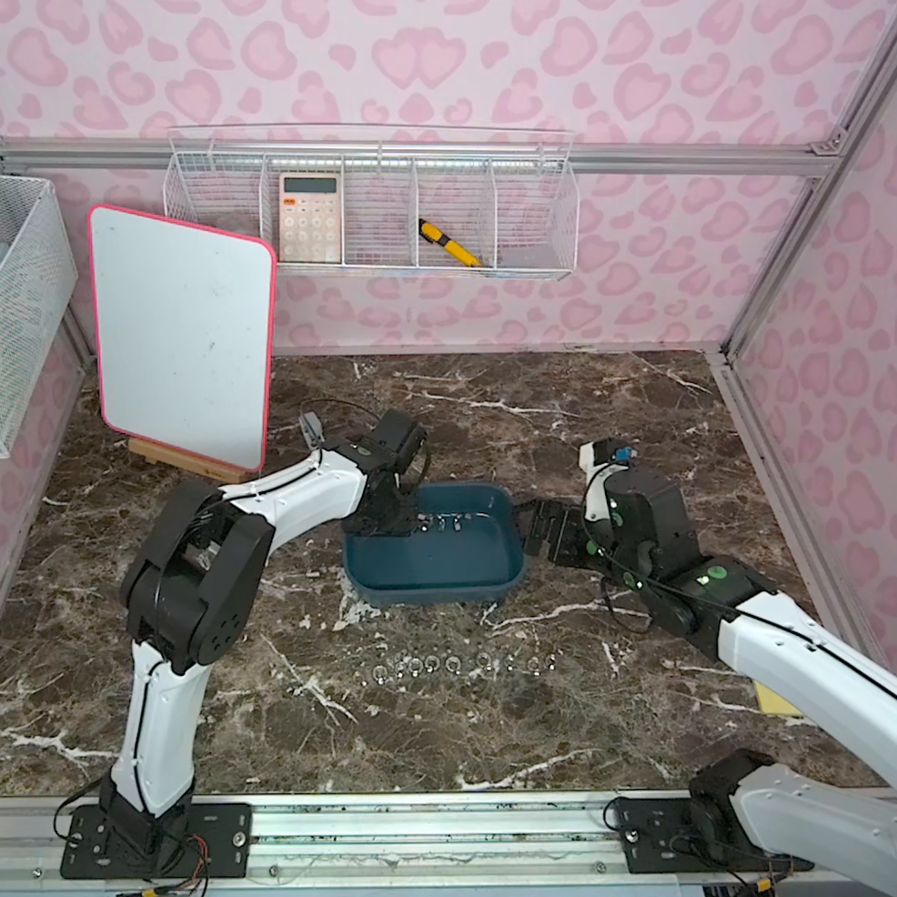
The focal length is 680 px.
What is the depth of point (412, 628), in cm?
90.6
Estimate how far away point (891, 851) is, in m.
0.482
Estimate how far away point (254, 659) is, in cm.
88.3
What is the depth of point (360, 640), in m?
0.895
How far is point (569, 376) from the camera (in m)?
1.200
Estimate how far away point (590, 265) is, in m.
1.139
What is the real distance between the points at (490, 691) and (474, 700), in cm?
2.5
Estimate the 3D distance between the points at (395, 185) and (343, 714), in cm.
74.5
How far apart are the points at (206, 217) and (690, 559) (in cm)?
79.8
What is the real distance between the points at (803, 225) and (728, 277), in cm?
14.4
